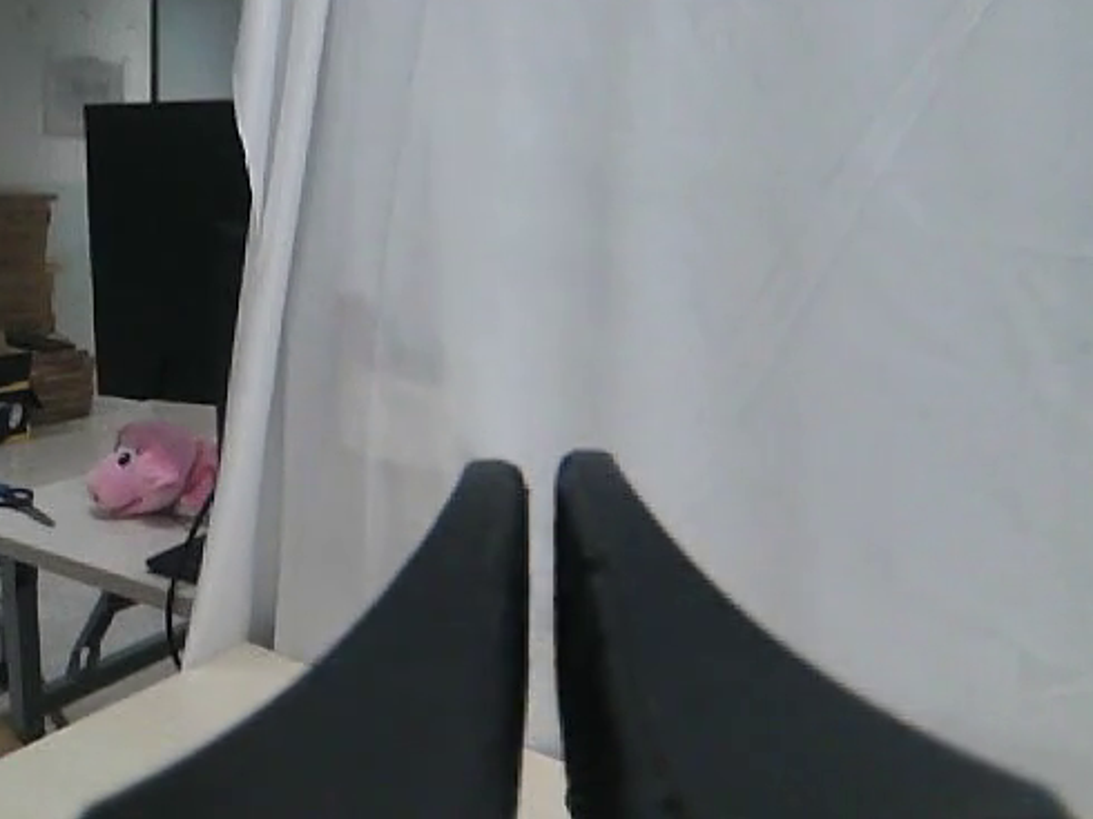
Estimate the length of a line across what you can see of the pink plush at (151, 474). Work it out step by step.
True size ≈ 11.4 cm
Edges: (151, 422), (151, 512)
Size in the image = 512 − 422 = 90 px
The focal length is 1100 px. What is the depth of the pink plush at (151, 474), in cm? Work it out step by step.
Depth = focal length × true size ÷ size in the image = 1100 × 11.4 ÷ 90 = 139.3 cm
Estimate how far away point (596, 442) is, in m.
0.871
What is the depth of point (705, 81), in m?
0.808
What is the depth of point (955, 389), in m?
0.732
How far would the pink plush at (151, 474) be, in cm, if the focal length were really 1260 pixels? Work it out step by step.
Depth = focal length × true size ÷ size in the image = 1260 × 11.4 ÷ 90 = 159.6 cm
